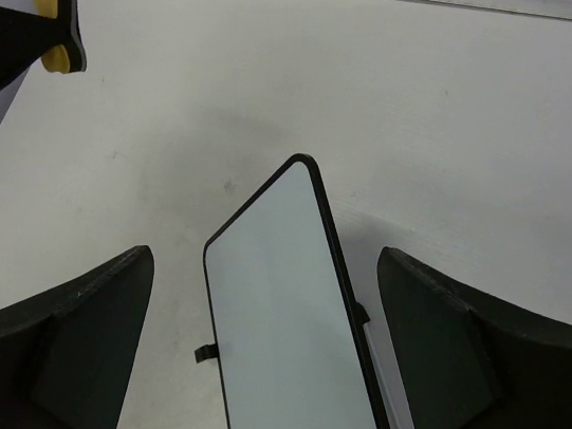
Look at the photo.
Q: Which has the lower depth value, the spot at pixel (374,426) or the spot at pixel (116,92)?
A: spot at pixel (374,426)
Q: Tell me if the spot at pixel (170,227) is farther away than the spot at pixel (333,267).
A: Yes
Q: Quick check: how far is the spot at pixel (22,150) from the spot at pixel (102,407)? Give it in cm. Leave out the unit.
A: 64.8
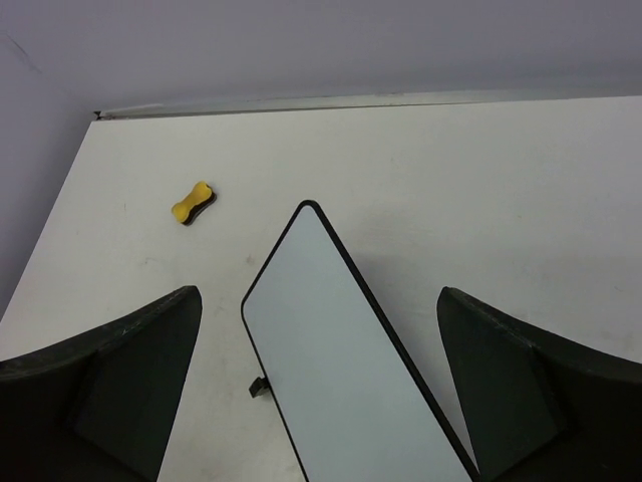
Q: Which has the lower depth value, the spot at pixel (213,251) or the spot at pixel (639,318)?
A: spot at pixel (639,318)
Q: Tell me if the spot at pixel (573,86) is farther away than the spot at pixel (250,68).
A: No
Q: Quick check: how far is the spot at pixel (535,324) from the spot at pixel (250,68)? Give it in cm. Leave out the unit.
A: 54.4
